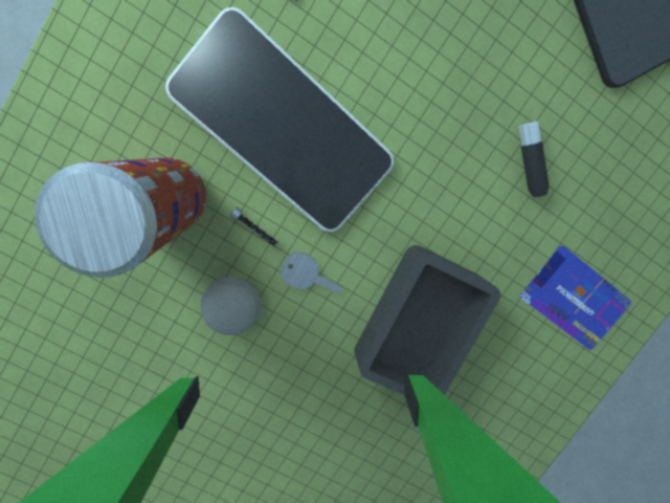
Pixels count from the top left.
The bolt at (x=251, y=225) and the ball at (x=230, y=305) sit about 6.2 cm from each other.
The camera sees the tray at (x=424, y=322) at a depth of 37.1 cm.
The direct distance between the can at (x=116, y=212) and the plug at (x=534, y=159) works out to 28.5 cm.
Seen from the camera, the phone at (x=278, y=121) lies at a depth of 32.2 cm.
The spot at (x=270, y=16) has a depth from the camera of 31.5 cm.
